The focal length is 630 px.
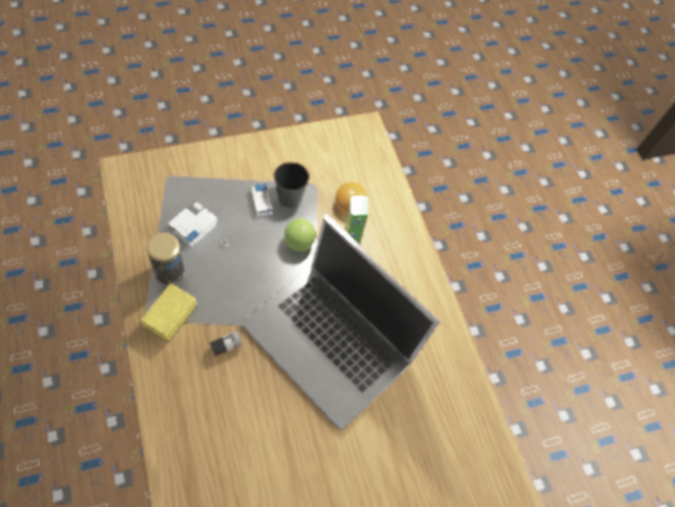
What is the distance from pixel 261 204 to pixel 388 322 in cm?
41.9

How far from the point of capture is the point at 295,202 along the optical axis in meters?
1.505

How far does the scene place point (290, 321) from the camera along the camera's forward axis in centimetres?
137.0

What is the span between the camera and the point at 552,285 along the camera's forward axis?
2551 millimetres

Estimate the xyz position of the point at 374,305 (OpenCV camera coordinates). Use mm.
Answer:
(76, 109, 1327)

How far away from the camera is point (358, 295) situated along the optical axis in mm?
1350

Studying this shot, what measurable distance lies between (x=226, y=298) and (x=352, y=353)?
0.985 ft

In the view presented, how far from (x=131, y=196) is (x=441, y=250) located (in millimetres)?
1416

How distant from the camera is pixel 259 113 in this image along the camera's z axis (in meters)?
2.824

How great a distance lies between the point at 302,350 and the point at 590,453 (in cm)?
140.0

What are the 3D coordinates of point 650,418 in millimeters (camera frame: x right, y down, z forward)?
(1129, 598, 2322)

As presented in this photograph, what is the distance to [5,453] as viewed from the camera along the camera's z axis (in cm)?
203.0

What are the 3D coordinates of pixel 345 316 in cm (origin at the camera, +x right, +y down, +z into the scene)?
(1.6, 13.7, 139.0)

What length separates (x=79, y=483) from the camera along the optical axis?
2010 mm

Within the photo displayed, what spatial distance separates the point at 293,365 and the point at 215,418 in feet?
0.628

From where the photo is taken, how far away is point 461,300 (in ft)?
8.121

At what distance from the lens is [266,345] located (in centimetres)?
133.8

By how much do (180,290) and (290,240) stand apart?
0.264 m
